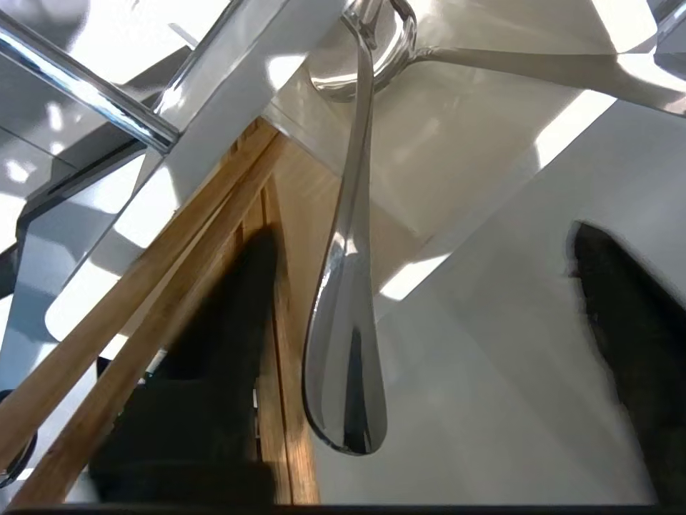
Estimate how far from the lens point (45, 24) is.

61.5 cm

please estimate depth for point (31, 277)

50.7 cm

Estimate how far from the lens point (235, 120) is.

11.0 cm

